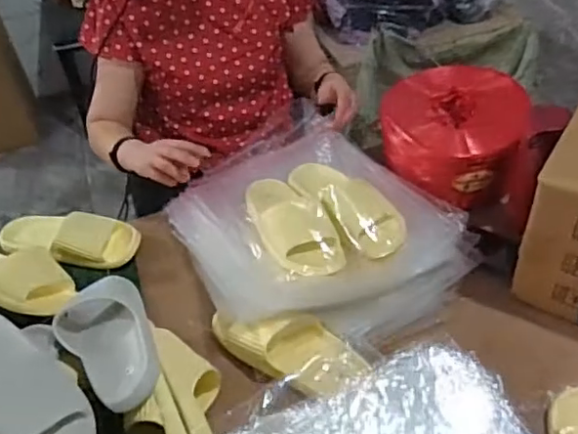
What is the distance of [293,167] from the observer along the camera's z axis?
1.051 meters

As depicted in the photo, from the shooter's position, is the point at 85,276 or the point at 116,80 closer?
the point at 85,276

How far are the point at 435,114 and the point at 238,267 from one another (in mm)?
440

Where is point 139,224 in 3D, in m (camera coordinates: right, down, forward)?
(-0.254, 0.013, 1.031)

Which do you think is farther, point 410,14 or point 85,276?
point 410,14

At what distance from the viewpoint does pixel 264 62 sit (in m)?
1.157

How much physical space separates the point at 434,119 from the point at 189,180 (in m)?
0.429

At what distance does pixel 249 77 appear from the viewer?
115.2cm

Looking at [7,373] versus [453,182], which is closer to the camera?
[7,373]

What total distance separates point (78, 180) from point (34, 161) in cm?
20.3

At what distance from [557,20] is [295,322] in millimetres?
2024

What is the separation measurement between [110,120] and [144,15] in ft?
0.681

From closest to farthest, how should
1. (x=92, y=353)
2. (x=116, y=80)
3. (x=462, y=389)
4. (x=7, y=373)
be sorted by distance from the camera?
1. (x=7, y=373)
2. (x=462, y=389)
3. (x=92, y=353)
4. (x=116, y=80)

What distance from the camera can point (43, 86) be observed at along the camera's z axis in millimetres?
2307

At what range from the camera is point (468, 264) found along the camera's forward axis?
91.3 centimetres

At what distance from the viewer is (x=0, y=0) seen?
216.6 centimetres

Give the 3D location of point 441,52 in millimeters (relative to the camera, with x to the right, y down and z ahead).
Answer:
(361, -387, 1432)

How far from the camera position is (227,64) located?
1.139 m

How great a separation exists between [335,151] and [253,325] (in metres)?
0.356

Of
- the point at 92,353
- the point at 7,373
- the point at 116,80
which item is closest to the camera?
the point at 7,373

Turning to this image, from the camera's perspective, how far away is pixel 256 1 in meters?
1.144

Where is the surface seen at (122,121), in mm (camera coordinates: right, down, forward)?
(-320, -182, 1171)

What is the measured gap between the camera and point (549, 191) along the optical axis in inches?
28.66
